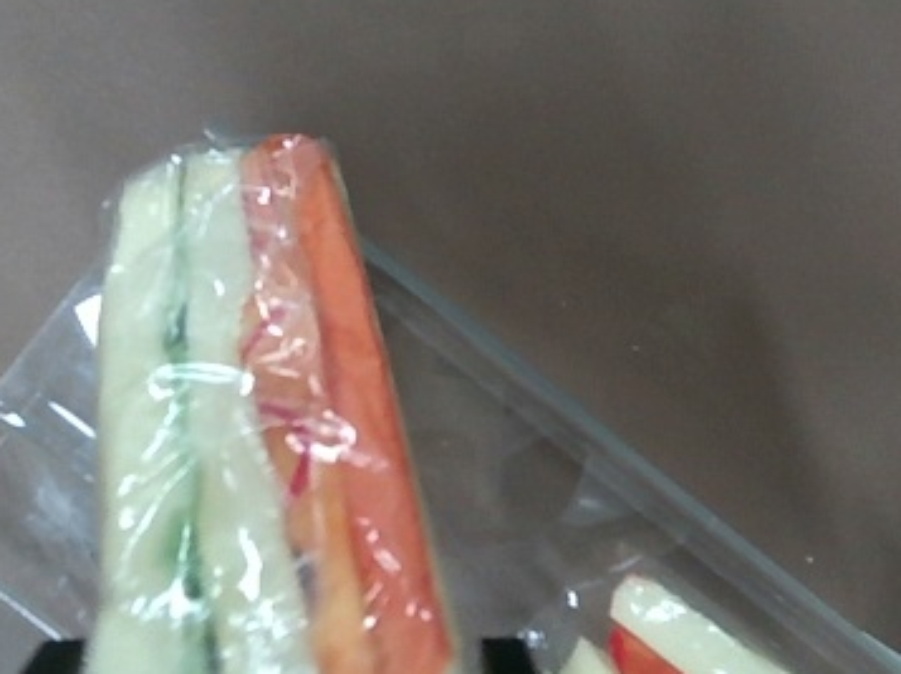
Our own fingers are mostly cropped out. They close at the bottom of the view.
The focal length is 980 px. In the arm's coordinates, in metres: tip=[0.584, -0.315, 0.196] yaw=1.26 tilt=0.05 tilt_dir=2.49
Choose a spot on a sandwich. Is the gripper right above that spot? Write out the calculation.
Sandwich: at (266, 589)
Going straight down, the gripper lands at: (290, 671)
Gap right in the image ~ -0.001 m
Gap up in the image ~ 0.021 m
Image right, in the arm's axes = (cos(yaw), sin(yaw)) = (cos(1.26), sin(1.26)) = (0.306, 0.952)
Image up, in the arm's axes = (-sin(yaw), cos(yaw)) = (-0.952, 0.306)
Move = gap right * image right + gap up * image up = -0.001 * (0.306, 0.952) + 0.021 * (-0.952, 0.306) = (-0.020, 0.005) m
New position = tip + move = (0.584, -0.315) + (-0.020, 0.005) = (0.564, -0.310) m
Length of the move = sqrt((-0.020)**2 + 0.005**2) = 0.021 m
Lined up (within 0.02 m)? 0.021 >= 0.02, so no
